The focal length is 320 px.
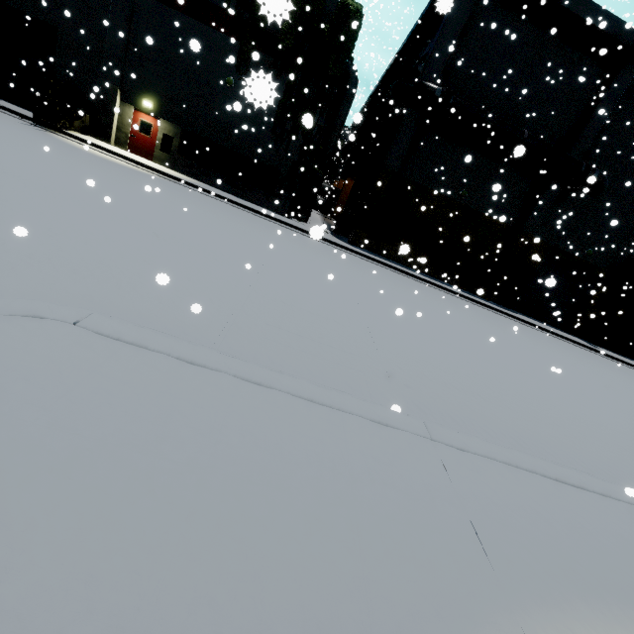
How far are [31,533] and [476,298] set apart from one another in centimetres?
2278

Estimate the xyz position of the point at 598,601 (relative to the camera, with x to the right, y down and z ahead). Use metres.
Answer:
(2.46, 2.48, 2.77)

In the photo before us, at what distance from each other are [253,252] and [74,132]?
15462mm

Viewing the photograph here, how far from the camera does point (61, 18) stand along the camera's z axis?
1633cm

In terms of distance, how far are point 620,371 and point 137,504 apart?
81.1ft

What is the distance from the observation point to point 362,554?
7.57 feet

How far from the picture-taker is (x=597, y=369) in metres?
16.0

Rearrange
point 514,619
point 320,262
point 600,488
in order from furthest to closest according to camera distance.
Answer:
point 320,262 → point 600,488 → point 514,619

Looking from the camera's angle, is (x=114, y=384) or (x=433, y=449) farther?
(x=433, y=449)

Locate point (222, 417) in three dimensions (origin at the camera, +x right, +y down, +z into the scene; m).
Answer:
(-0.88, 0.94, 2.96)

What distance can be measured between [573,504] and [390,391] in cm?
260

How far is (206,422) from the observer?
2.84 meters

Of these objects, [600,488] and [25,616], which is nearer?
[25,616]

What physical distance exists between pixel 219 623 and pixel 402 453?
7.79 ft

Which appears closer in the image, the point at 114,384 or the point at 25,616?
the point at 25,616

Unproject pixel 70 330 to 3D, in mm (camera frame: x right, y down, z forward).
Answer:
(-2504, 136, 3225)

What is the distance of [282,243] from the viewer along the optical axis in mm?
13391

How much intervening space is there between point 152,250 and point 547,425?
9187 mm

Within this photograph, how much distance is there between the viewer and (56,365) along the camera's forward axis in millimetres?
2766

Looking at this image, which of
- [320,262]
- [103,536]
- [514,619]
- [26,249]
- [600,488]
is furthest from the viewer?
[320,262]

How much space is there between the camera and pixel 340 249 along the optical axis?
719 inches

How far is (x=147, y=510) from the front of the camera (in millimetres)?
2018

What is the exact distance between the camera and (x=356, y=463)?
3107mm
